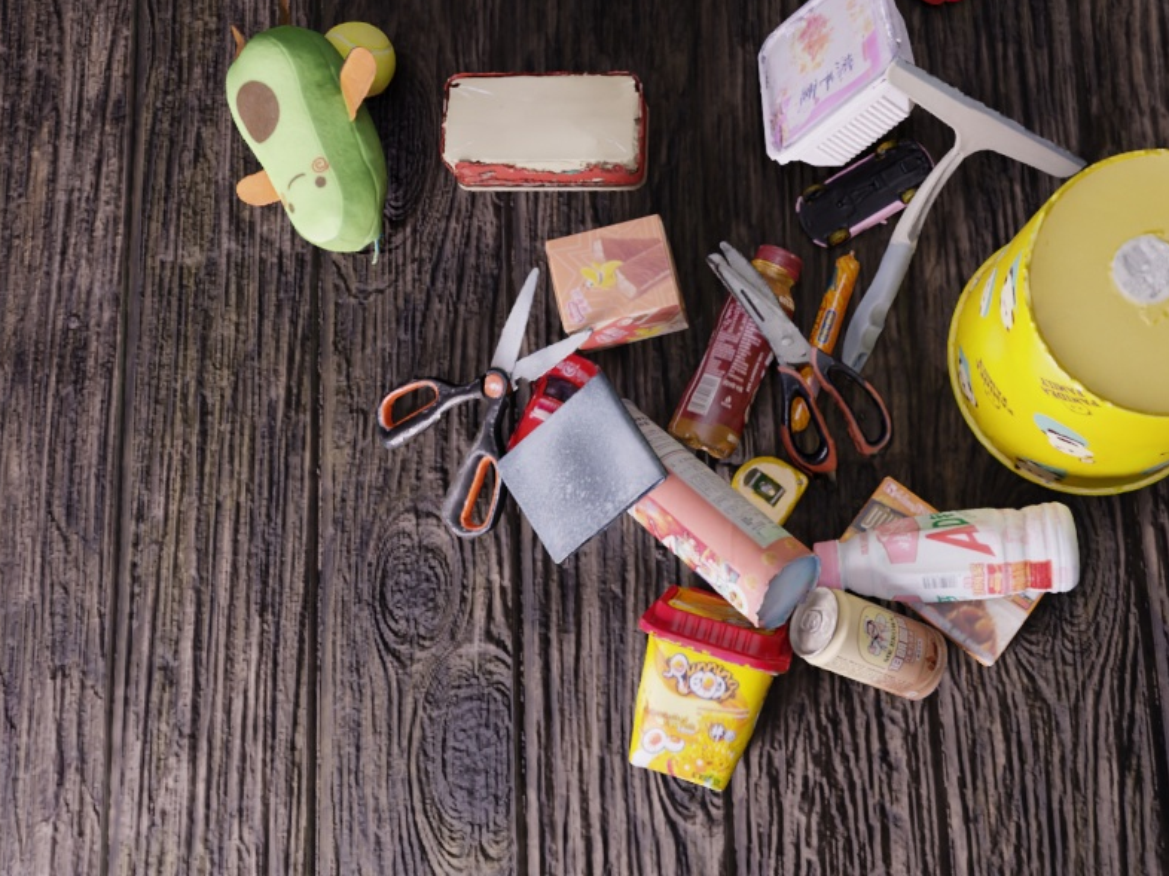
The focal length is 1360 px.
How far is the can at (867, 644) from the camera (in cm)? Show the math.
Edge pixels: (794, 614), (943, 673)
True span across the view ≈ 12.2 cm
Span in the image = √((943 - 794)² + (673 - 614)²) = 160 px
Distance = focal length · true span / span in the image = 1360 · 12.2 / 160 = 103.7 cm
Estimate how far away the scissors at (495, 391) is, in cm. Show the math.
Edge pixels: (377, 421), (539, 281)
True span across the view ≈ 17.1 cm
Span in the image = √((539 - 377)² + (421 - 281)²) = 214 px
Distance = focal length · true span / span in the image = 1360 · 17.1 / 214 = 108.7 cm
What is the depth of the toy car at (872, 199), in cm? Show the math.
Edge pixels: (804, 231), (929, 153)
True span across the view ≈ 12.4 cm
Span in the image = √((929 - 804)² + (231 - 153)²) = 147 px
Distance = focal length · true span / span in the image = 1360 · 12.4 / 147 = 114.7 cm
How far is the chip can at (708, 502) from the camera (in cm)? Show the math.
Edge pixels: (624, 401), (816, 559)
True span across the view ≈ 19.1 cm
Span in the image = √((816 - 624)² + (559 - 401)²) = 249 px
Distance = focal length · true span / span in the image = 1360 · 19.1 / 249 = 104.3 cm
